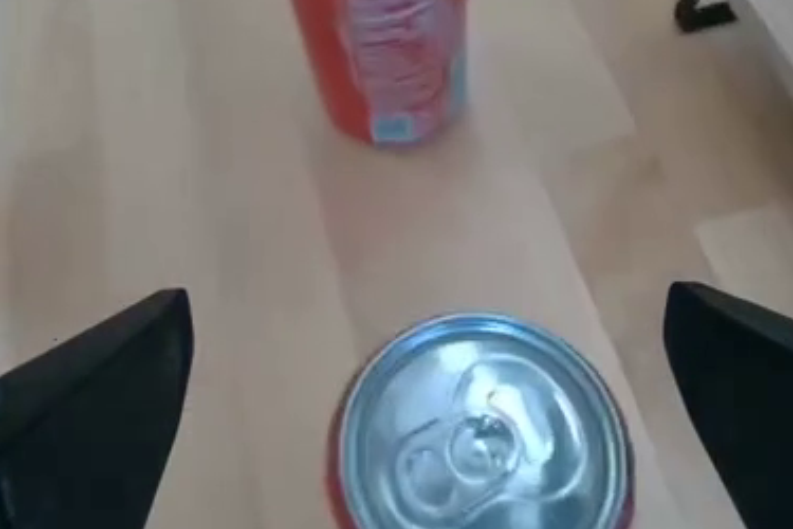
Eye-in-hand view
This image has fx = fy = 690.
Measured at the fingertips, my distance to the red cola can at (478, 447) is 36 millimetres.
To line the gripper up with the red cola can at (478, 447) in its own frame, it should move 12 millimetres to the right and 32 millimetres down.
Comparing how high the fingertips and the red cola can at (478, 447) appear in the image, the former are higher.
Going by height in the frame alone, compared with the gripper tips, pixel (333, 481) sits lower.
